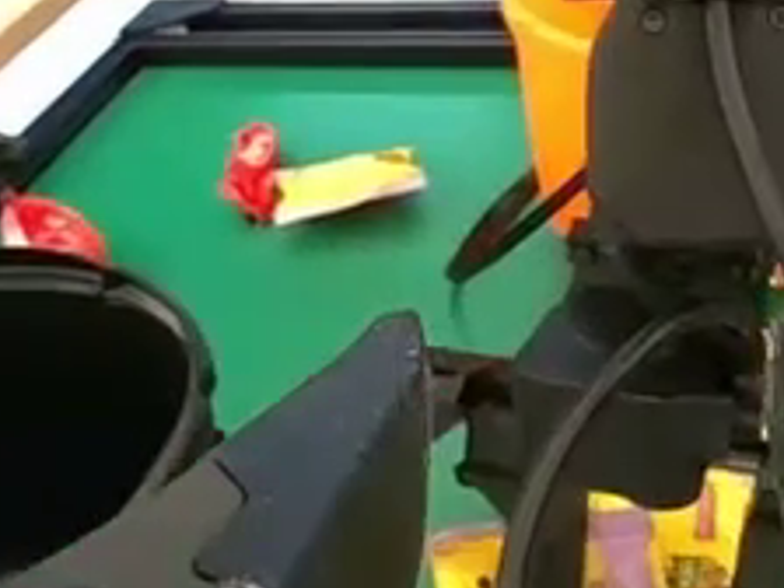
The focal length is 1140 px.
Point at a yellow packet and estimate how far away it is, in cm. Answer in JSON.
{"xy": [358, 180], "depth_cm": 59.6}
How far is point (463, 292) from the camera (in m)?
0.53
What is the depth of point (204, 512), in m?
0.07
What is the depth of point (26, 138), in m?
0.68
